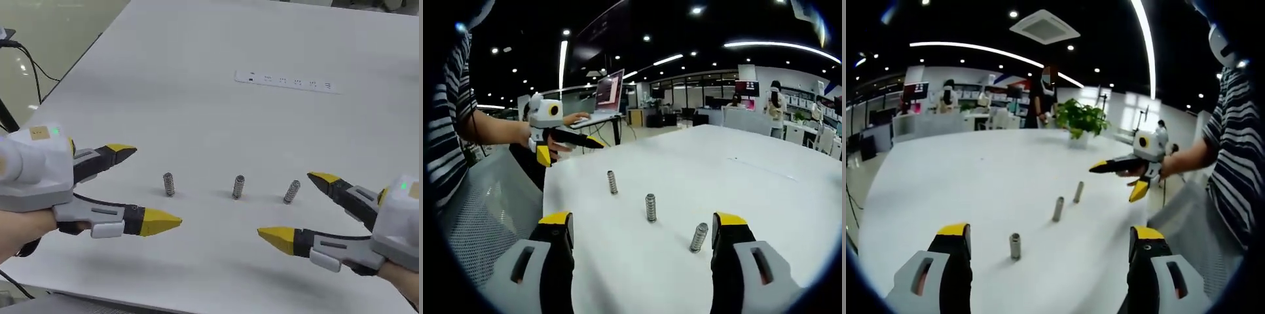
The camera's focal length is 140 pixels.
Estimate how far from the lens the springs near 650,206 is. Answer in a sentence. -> From the lens, the springs near 650,206 are about 21.7 cm away.
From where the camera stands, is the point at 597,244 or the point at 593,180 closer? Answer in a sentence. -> Looking at the point at 597,244 and the point at 593,180, what sits nearer the lens is the point at 597,244.
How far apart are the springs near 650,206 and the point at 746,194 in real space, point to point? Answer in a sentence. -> The actual distance between the springs near 650,206 and the point at 746,194 is close to 22.9 cm.
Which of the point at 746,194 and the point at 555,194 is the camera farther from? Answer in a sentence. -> Of the two, the point at 746,194 and the point at 555,194, the farther is the point at 555,194.
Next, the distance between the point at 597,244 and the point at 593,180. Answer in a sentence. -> The point at 597,244 and the point at 593,180 are 22.1 cm apart.
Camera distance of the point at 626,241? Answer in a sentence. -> The image puts the point at 626,241 at a depth of 18.4 cm.
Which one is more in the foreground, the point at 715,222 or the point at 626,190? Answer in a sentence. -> Out of the point at 715,222 and the point at 626,190, closest to the camera is the point at 715,222.
